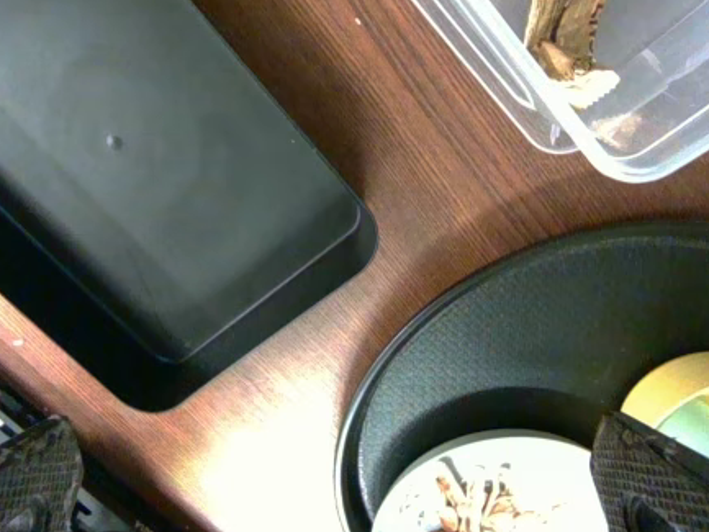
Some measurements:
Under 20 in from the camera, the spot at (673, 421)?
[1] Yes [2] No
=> 1
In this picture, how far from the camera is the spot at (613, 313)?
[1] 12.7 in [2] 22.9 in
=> 1
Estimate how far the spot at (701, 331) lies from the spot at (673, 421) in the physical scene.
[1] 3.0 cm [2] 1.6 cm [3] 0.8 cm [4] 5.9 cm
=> 4
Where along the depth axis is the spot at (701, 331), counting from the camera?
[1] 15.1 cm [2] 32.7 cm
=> 2
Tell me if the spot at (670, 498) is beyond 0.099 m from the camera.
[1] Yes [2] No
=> 2
